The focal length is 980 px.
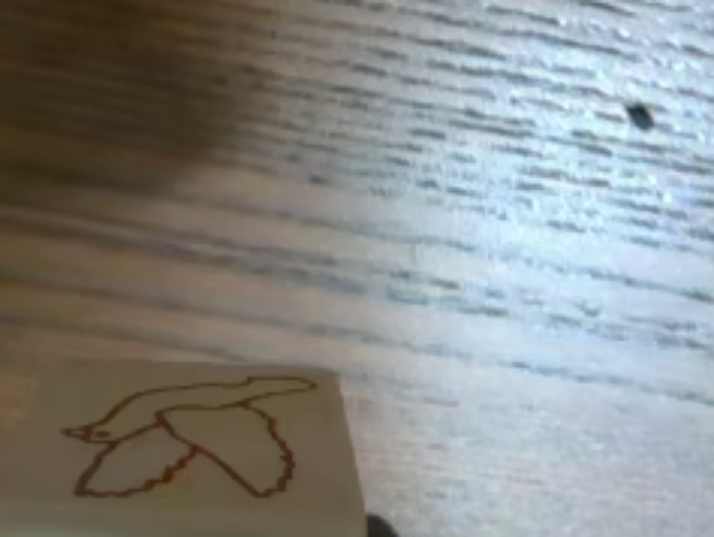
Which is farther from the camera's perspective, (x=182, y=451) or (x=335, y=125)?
(x=335, y=125)

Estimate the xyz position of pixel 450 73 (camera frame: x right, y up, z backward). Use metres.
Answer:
(0.009, 0.020, -0.104)

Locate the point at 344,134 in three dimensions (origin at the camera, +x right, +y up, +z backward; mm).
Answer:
(-2, 15, -109)

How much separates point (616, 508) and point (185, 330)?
3.34 inches

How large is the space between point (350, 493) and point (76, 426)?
26 millimetres

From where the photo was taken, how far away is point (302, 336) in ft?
0.446

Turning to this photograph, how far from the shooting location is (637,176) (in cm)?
11.7

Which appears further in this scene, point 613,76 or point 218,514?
point 613,76

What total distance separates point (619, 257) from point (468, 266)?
0.018m

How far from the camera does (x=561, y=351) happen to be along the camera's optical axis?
14.1 centimetres

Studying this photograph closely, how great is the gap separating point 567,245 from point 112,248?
2.19 inches

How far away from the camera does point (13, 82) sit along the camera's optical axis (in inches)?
3.91

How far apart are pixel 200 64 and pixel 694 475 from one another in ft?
0.363

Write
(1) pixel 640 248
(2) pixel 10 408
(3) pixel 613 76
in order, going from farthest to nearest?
1. (2) pixel 10 408
2. (1) pixel 640 248
3. (3) pixel 613 76

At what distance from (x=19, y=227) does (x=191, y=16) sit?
0.126ft

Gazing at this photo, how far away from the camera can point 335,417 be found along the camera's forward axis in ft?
0.310

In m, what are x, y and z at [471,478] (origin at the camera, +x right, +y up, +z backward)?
(0.017, -0.034, -0.168)

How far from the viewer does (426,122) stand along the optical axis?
0.355 ft

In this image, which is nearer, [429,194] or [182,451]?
[182,451]

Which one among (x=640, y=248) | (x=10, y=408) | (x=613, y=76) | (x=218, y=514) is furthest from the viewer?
(x=10, y=408)

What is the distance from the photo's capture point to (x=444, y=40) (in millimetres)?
101

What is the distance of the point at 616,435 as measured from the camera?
159 mm

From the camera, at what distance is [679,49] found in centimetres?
10.4
